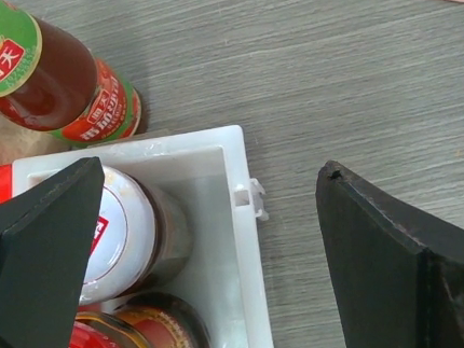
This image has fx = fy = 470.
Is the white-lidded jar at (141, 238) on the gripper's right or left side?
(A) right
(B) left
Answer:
B
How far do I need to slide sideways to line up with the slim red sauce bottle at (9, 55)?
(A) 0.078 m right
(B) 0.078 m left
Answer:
B
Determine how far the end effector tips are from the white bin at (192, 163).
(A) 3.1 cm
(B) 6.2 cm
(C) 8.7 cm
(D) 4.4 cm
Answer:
C
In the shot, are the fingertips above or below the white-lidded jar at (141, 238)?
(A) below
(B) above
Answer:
B
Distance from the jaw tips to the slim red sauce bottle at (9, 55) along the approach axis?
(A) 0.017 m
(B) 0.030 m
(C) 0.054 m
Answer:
C
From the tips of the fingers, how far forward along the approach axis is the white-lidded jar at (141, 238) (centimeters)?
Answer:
0.5 cm.
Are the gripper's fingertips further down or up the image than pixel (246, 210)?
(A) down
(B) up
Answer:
B
